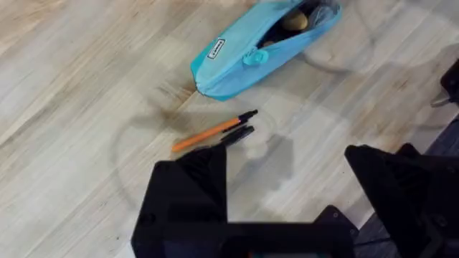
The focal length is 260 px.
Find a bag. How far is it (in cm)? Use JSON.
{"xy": [237, 61], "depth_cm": 32.3}
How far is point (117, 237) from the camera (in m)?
0.389
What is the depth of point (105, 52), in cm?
39.2
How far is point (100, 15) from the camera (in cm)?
39.2
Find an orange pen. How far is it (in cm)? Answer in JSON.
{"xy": [208, 134], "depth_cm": 40.4}
